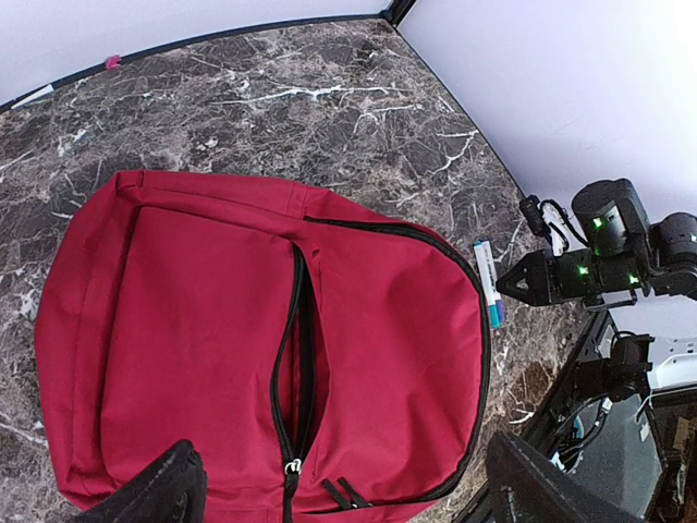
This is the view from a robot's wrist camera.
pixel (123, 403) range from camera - 24.1cm
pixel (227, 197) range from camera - 34.9cm
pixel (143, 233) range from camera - 29.3cm
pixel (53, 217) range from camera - 29.8cm
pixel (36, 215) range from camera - 29.0cm
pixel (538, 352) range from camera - 50.3cm
